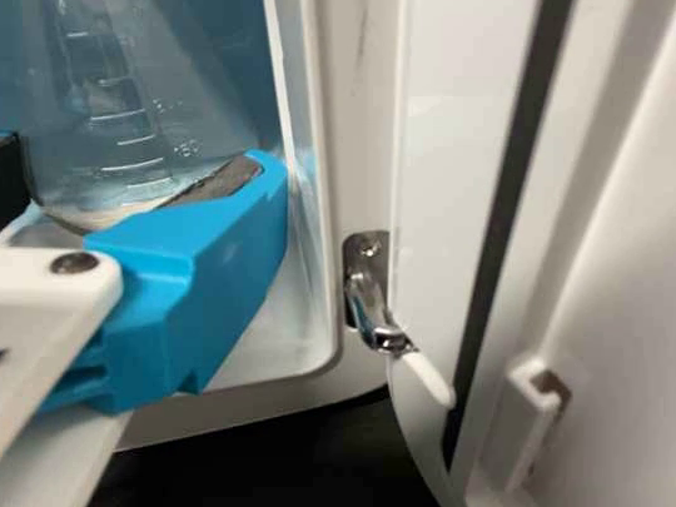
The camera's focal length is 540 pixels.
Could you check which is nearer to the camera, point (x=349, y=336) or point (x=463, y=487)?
point (x=463, y=487)
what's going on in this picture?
a blue and white gripper is by a clear flask with measurement marks, inside a white cabinet-like machine with its door open.
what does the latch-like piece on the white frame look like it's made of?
shiny metal with a white plastic-looking tip
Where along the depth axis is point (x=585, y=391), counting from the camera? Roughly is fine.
around 8 centimeters
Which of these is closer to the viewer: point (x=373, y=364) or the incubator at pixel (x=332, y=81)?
the incubator at pixel (x=332, y=81)
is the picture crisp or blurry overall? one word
blurry
